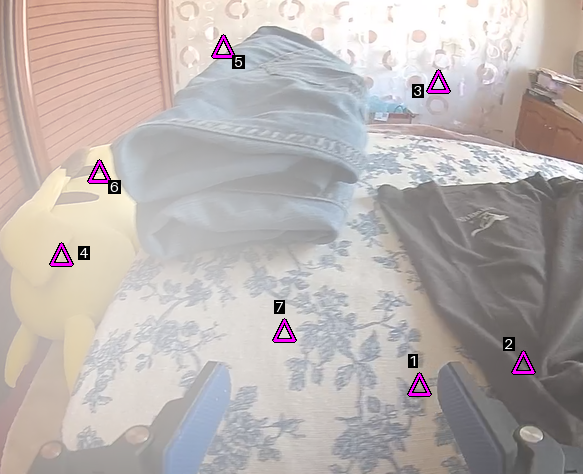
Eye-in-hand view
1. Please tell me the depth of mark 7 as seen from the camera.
0.173 m
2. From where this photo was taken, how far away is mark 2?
0.131 m
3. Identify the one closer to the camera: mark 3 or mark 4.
mark 4
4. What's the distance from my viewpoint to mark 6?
0.536 m
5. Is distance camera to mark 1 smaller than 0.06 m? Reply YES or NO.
NO
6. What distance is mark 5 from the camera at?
1.812 m
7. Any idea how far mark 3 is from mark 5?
1.360 m
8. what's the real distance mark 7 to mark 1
0.076 m
